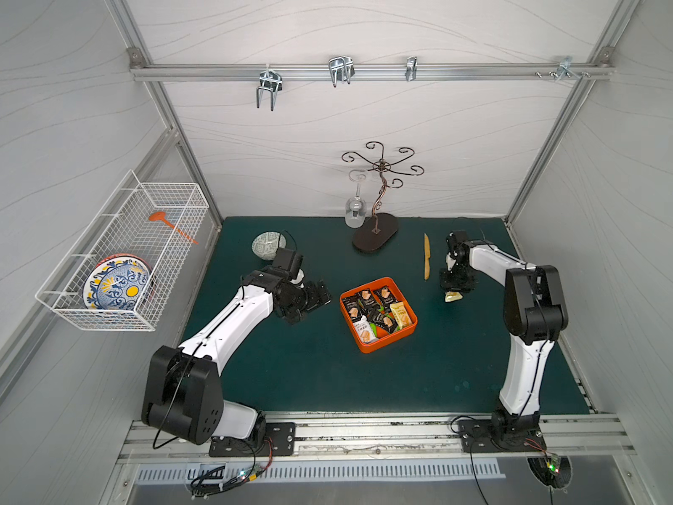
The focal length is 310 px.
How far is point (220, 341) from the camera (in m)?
0.472
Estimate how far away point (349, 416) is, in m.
0.808
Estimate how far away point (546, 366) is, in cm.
60.6
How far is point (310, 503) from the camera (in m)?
0.675
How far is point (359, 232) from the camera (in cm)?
117.5
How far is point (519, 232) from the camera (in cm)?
124.3
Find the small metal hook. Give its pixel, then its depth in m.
(410, 73), 0.794 m
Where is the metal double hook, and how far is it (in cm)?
(270, 79), 79.9 cm
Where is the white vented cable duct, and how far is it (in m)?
(166, 472), 0.710 m
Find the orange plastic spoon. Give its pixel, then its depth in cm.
(157, 216), 79.3 cm
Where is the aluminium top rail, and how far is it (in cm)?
(139, 73), 79.1 cm
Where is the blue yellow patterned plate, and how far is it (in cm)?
(117, 282), 63.2 cm
